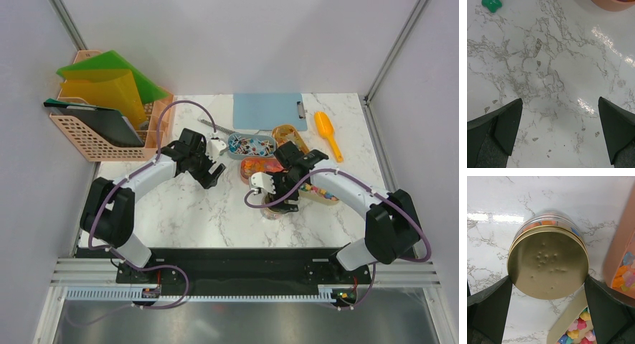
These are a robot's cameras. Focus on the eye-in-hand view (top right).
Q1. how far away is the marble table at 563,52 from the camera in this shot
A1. 194 mm

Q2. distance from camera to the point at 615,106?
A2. 111 mm

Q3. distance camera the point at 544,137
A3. 231 mm

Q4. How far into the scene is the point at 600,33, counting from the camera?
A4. 185 mm

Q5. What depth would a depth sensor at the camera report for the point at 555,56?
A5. 196 mm

